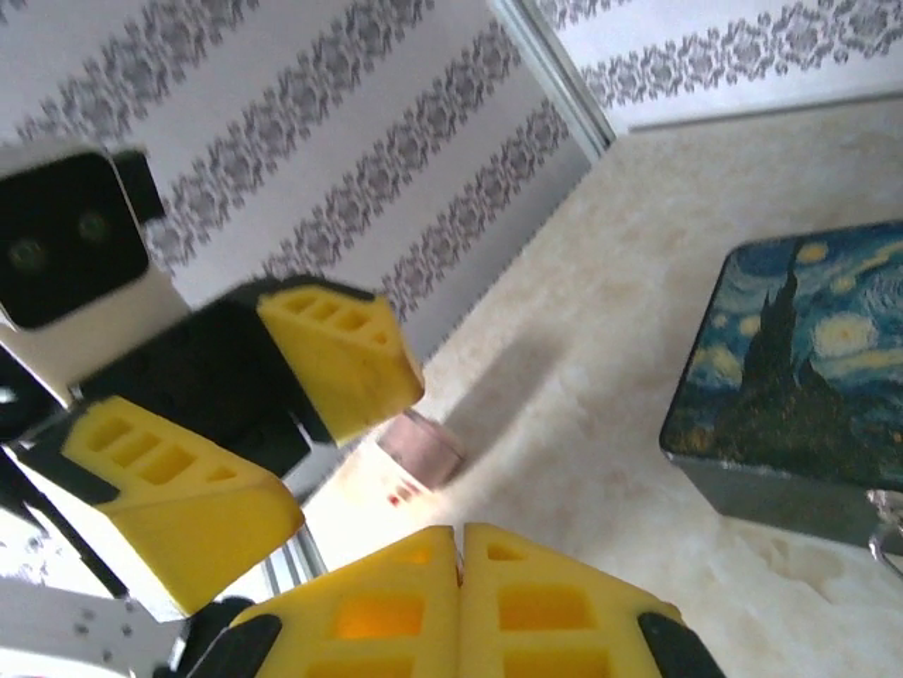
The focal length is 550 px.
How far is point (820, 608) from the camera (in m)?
0.306
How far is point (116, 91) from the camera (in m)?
0.586
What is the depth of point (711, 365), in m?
0.350
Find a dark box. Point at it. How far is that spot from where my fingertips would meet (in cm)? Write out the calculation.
Where the fingertips would meet: at (460, 548), depth ≈ 9.4 cm
Dark box: at (782, 427), depth ≈ 29.6 cm
Forward = object depth - fingertip depth = 29.6 - 9.4 = 20.2 cm
Right of the fingertips ≈ 17.6 cm
Down from the fingertips ≈ 1.2 cm
Distance = √(forward² + right² + down²) = √(20.2² + 17.6² + 1.2²) = 26.8 cm
